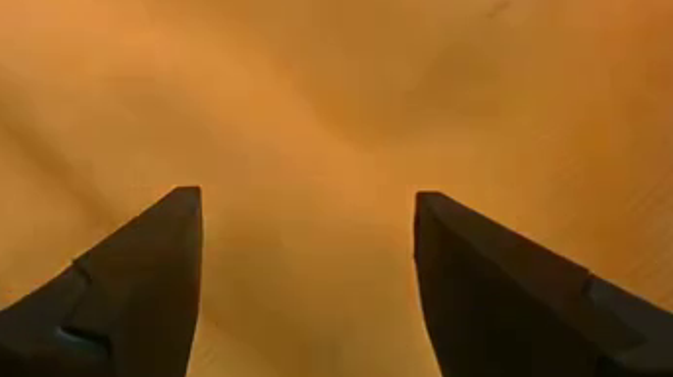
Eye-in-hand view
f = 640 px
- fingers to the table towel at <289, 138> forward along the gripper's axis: 1.7 centimeters
